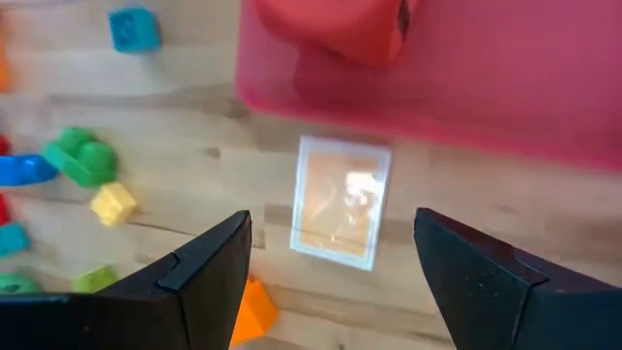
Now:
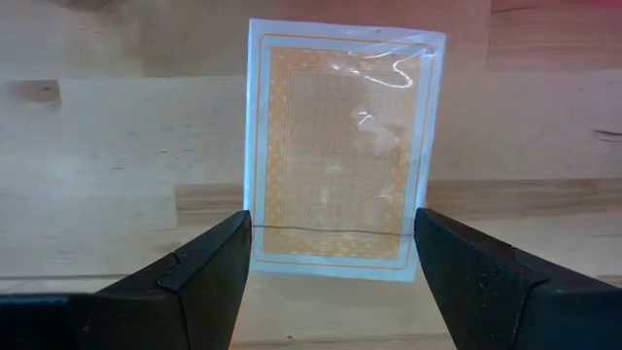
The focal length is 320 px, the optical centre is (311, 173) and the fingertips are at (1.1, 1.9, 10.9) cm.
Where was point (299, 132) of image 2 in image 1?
[321, 187]
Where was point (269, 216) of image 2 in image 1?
[303, 225]
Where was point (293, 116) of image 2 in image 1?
[318, 181]
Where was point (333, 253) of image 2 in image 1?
[333, 248]
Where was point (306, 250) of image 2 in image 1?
[319, 243]
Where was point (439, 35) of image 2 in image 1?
[388, 150]
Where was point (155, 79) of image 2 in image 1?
[262, 152]
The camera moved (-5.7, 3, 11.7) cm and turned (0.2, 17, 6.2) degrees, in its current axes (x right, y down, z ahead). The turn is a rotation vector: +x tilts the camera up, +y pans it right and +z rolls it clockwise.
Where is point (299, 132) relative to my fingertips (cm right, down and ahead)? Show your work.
Match in image 1: (321, 187)
Lens distortion: small
With the camera's turn undone = (321, 187) rotated by (-0.2, -17, -6.2) degrees = (226, 193)
Parallax in x = 226 - 299 = -73 px
Pixels from centre = 226 - 311 = -85 px
Depth = (focal length · move right - pixels from centre · move ahead) / parallax = (320 · (-5.7) - (-85) · 11.7) / (-73) = (-1824 - (-994.5)) / (-73) = -829.5 / (-73) = 11.4 cm
Right of the camera = (x - centre x) · depth / focal length = (299 - 311) · 11.4 / 320 = -0.4 cm
Down from the camera = (y - centre y) · depth / focal length = (132 - 173) · 11.4 / 320 = -1.5 cm
Offset = (right, down, depth) - fingertips = (-0.4, -1.5, 11.4) - (1.1, 1.9, 10.9) = (-1.5, -3.4, 0.5) cm
Between the fingers? no
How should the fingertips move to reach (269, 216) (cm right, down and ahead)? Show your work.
Match in image 1: (303, 225)
Lens distortion: small
With the camera's turn undone = (303, 225) rotated by (-0.2, -17, -6.2) degrees = (211, 235)
Parallax in x = 211 - 269 = -58 px
Pixels from centre = 211 - 311 = -100 px
Depth = (focal length · move right - pixels from centre · move ahead) / parallax = (320 · (-5.7) - (-100) · 11.7) / (-58) = (-1824 - (-1170)) / (-58) = -654 / (-58) = 11.3 cm
Right of the camera = (x - centre x) · depth / focal length = (269 - 311) · 11.3 / 320 = -1.5 cm
Down from the camera = (y - centre y) · depth / focal length = (216 - 173) · 11.3 / 320 = 1.5 cm
Offset = (right, down, depth) - fingertips = (-1.5, 1.5, 11.3) - (1.1, 1.9, 10.9) = (-2.6, -0.4, 0.4) cm
Between the fingers? maybe
